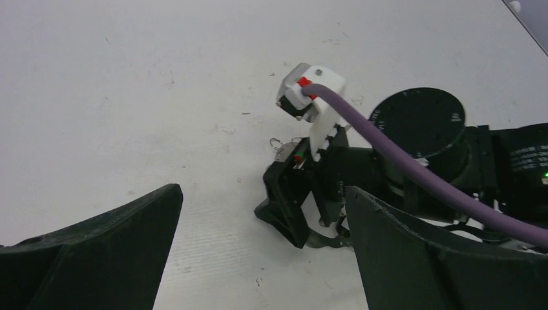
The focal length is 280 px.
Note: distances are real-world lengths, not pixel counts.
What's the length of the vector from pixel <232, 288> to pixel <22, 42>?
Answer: Roughly 478 mm in a straight line.
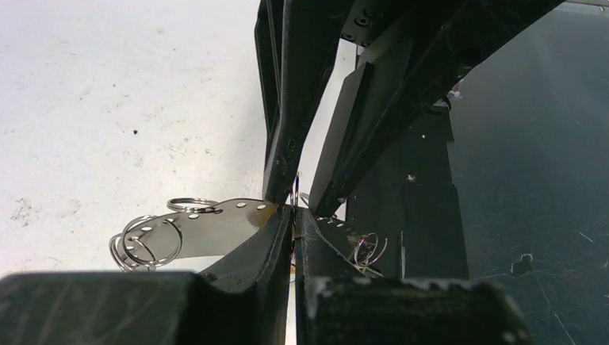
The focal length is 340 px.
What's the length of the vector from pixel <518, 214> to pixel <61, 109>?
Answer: Roughly 597 mm in a straight line.
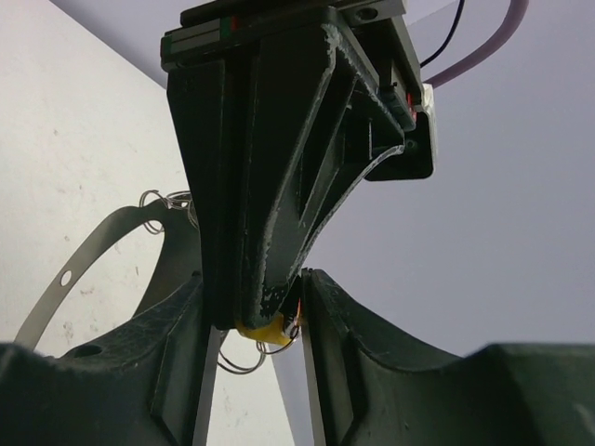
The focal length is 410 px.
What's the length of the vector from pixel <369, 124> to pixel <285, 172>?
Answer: Roughly 69 mm in a straight line.
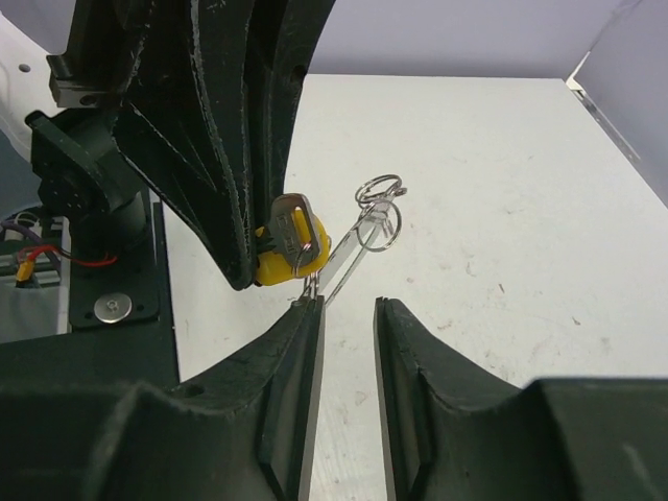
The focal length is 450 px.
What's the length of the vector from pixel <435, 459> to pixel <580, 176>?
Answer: Roughly 709 mm in a straight line.
